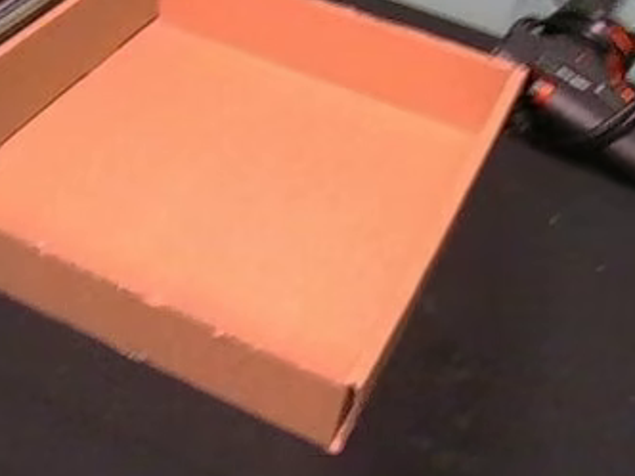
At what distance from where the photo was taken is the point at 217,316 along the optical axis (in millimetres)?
277

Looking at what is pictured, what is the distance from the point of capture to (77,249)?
293 mm

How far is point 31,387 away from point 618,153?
270mm

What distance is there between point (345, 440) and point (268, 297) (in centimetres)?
6.7

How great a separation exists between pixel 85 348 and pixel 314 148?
0.146 meters

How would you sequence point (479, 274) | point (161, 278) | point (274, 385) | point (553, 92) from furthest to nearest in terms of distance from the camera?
point (553, 92)
point (479, 274)
point (161, 278)
point (274, 385)

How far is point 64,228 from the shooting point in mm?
300

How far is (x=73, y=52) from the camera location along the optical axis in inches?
14.09

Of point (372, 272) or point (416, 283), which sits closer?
point (416, 283)

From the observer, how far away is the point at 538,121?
14.34 inches

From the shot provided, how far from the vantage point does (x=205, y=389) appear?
0.832 ft

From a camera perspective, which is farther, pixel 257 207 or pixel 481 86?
pixel 481 86

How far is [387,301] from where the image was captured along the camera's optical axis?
0.292 m

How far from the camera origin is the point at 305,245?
0.308 metres

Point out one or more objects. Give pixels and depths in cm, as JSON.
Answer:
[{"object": "brown box", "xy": [106, 310], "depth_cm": 24.8}]

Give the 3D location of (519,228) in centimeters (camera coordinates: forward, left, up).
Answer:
(33.1, -8.7, 0.4)

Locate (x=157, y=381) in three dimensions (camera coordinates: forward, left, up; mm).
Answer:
(255, 55, -50)

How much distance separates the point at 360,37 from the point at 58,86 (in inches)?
5.69
